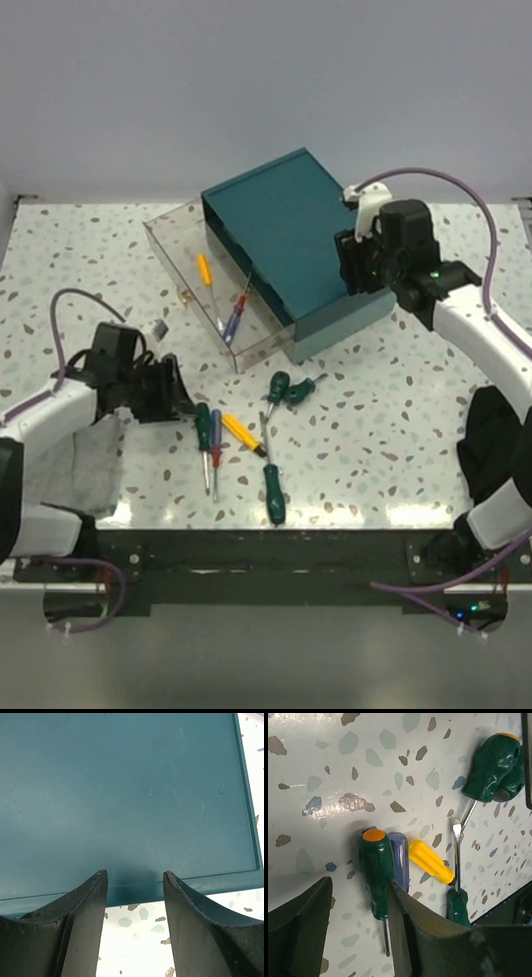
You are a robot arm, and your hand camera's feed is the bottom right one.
The gap between the jaw tips and the blue handle @ column 399, row 857 is about 4.5cm.
In this image, the depth of the green screwdriver @ column 378, row 870 is roughly 16.0cm.
To bring the tool in line with the green screwdriver @ column 378, row 870, nudge it right.
